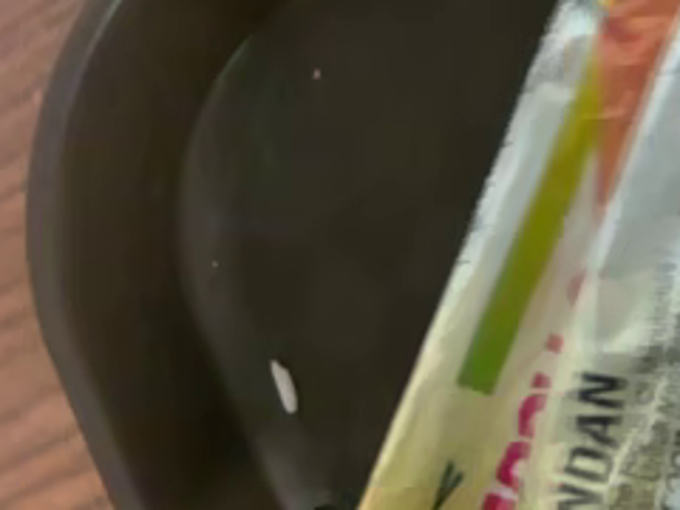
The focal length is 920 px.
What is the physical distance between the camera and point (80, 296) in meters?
0.14

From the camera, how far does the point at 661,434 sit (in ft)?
0.23

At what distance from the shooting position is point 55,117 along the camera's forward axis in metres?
0.15

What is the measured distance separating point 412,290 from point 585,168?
54 mm

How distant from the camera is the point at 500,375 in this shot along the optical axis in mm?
79

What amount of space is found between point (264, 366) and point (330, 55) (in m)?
0.05

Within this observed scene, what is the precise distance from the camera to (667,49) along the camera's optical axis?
0.252 feet

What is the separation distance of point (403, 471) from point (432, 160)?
5.5 cm

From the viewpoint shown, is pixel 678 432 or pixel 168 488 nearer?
pixel 678 432

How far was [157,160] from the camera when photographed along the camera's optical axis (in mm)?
143

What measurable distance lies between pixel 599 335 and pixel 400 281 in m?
0.06

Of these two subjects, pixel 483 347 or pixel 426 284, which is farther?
pixel 426 284

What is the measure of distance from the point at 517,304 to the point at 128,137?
0.08 meters

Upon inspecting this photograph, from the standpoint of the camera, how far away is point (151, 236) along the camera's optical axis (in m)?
0.14

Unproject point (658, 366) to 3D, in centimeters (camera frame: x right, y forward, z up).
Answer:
(2.6, 7.1, -0.9)

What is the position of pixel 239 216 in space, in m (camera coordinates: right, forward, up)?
(-0.014, 0.139, 0.006)

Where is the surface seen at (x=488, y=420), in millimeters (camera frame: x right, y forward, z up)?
(13, 79, -14)

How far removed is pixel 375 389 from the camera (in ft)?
0.44

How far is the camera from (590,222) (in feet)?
0.25

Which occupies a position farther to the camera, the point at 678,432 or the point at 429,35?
the point at 429,35

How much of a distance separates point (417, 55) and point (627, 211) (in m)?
0.06
